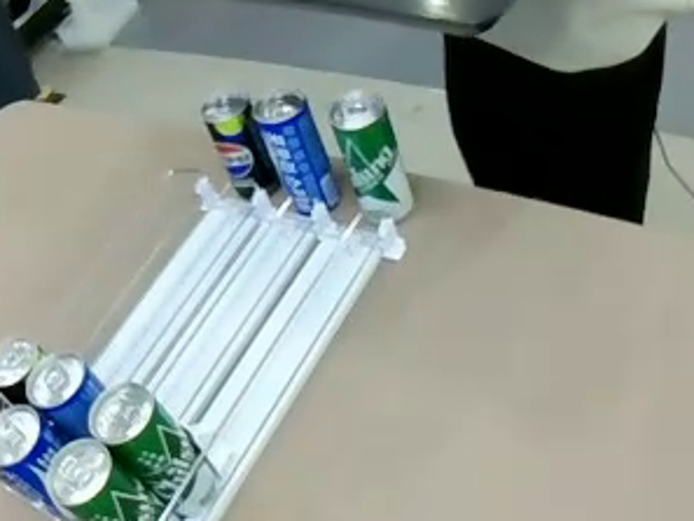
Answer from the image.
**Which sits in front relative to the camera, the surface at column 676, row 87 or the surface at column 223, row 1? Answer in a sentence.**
Comparing the surface at column 676, row 87 and the surface at column 223, row 1, the smaller distance from the camera belongs to the surface at column 676, row 87.

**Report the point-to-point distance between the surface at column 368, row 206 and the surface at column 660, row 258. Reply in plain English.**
Straight-line distance, the surface at column 368, row 206 to the surface at column 660, row 258: 27.7cm.

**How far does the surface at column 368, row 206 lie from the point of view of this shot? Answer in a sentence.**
The depth at the surface at column 368, row 206 is 81.0cm.

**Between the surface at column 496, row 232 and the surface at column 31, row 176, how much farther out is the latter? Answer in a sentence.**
The depth offset of the surface at column 31, row 176 relative to the surface at column 496, row 232 is 26.4cm.

